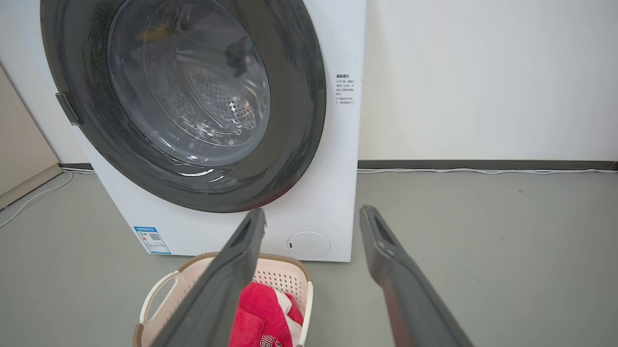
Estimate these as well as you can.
> which one closer to camera, the spot at (417,45) or the spot at (94,107)?
a. the spot at (94,107) b. the spot at (417,45)
a
> which one closer to camera, the spot at (482,87) or the spot at (284,296)?
a. the spot at (482,87) b. the spot at (284,296)
b
> which one closer to camera, the spot at (87,92) or the spot at (179,256)?
a. the spot at (87,92) b. the spot at (179,256)
a
> Say the depth of the spot at (72,221).
a. 0.931 m b. 1.915 m
a
